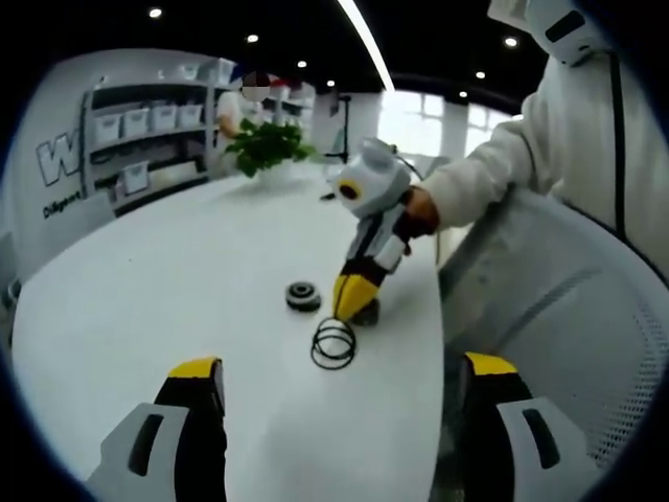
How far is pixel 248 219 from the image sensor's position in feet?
1.769

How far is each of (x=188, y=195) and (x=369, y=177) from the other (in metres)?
0.996

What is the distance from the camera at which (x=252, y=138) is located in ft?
2.301

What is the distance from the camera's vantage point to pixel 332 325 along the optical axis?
24.4 cm

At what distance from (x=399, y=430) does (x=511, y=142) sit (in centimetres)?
38.7

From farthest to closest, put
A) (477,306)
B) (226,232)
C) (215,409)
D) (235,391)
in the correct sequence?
(226,232), (477,306), (235,391), (215,409)

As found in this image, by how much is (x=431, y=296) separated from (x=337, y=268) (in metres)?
0.152

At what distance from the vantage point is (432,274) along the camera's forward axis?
348mm

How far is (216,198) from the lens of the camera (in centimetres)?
75.5

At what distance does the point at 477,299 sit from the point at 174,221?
0.757 metres

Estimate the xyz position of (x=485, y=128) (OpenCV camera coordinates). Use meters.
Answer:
(3.377, -2.974, 3.670)

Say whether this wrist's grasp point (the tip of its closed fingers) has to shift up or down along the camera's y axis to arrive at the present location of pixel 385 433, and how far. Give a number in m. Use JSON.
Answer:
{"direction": "down", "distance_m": 0.083}

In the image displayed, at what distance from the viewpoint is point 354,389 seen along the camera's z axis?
0.570 feet

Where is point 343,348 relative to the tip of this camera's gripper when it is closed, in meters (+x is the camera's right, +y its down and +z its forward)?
(0.001, 0.036, 0.100)

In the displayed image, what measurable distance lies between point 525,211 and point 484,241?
0.084m

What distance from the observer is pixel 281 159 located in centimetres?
77.9

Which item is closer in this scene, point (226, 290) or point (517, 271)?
point (517, 271)

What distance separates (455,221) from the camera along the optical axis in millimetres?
269

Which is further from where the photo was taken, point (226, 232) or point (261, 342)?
point (226, 232)

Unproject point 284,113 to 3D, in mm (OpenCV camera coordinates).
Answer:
(-982, -2587, 3329)

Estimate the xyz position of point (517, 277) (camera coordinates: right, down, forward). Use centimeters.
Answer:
(20.2, 2.3, 19.1)

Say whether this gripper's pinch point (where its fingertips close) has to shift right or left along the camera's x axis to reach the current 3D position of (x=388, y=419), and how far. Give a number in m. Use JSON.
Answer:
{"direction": "right", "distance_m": 0.037}

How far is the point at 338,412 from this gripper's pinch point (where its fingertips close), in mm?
80

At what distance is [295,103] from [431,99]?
3043 millimetres

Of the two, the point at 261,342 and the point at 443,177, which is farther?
the point at 443,177

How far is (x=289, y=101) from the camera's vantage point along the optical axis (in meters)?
3.159

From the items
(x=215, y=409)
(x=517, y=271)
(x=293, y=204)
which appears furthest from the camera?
(x=293, y=204)
